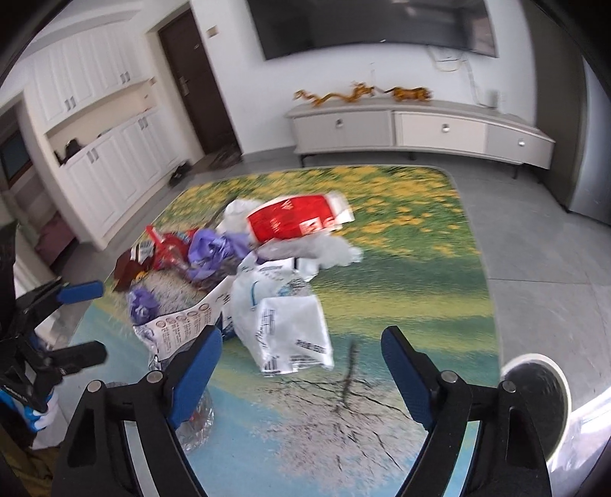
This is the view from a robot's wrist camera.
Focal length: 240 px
By my estimate, point <285, 135> is 5.3 ft from the camera.
The distance of point <413, 153> from point <181, 177> is about 7.3 ft.
From the viewpoint of this photo, point <271, 302> is 0.6 ft away.
Looking through the camera, point <258, 420> is about 0.5 ft away.
Point <375, 259> and point <271, 302> are 0.4 ft apart.
The range from the camera to point <375, 259> is 0.8 ft.
